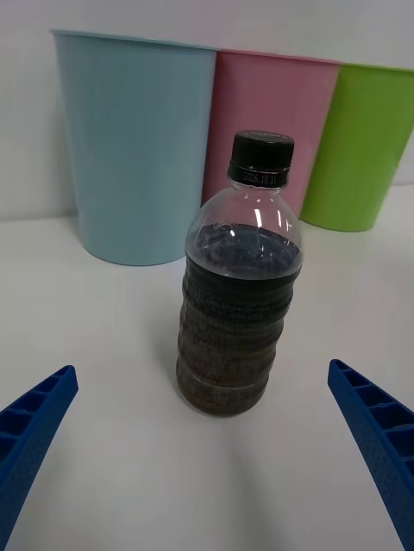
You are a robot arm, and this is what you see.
Q: For a 3 cm opening, is the pet bottle at <239, 284> narrow enough?
[1] Yes
[2] No
A: 2
Q: Camera-to-pet bottle at <239, 284> range?
[1] 9.2 cm
[2] 4.7 cm
[3] 2.4 cm
[4] 17.9 cm
A: 4
